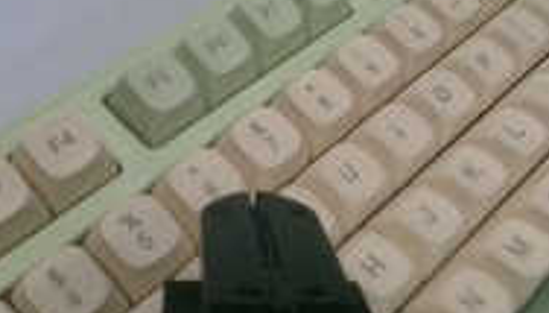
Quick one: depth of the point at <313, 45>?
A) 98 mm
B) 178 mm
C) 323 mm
B)
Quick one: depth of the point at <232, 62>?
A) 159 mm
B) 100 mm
A)
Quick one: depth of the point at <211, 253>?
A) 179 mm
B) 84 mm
B)
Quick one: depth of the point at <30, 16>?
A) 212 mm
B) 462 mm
A)
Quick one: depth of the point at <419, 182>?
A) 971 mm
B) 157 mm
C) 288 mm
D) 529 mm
B)
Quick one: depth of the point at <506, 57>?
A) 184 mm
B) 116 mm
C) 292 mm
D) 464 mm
A)
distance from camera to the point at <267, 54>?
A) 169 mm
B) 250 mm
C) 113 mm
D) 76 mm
A)
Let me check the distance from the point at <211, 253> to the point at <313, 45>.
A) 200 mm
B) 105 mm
B)
